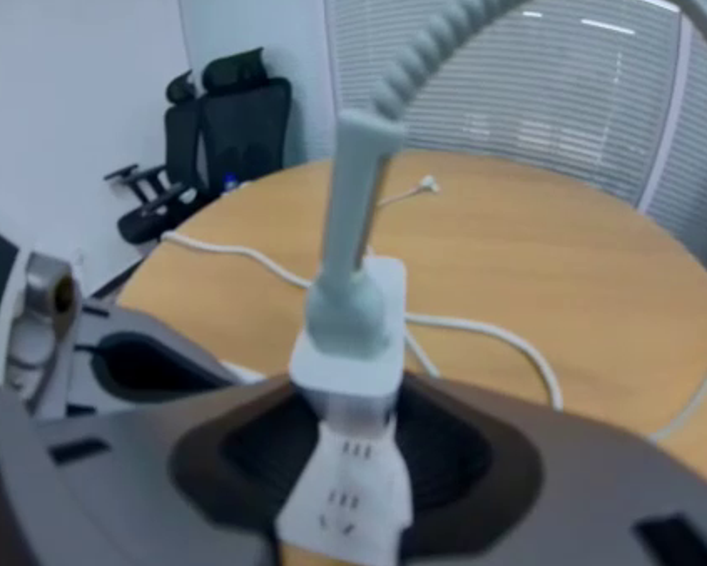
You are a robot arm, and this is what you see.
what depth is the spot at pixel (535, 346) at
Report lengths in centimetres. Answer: 19.2 cm
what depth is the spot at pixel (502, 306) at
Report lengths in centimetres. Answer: 23.2 cm
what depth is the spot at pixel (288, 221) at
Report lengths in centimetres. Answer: 38.8 cm
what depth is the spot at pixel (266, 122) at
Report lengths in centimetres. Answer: 87.7 cm
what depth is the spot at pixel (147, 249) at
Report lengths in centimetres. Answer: 153.6 cm
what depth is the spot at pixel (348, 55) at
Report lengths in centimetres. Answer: 64.4 cm
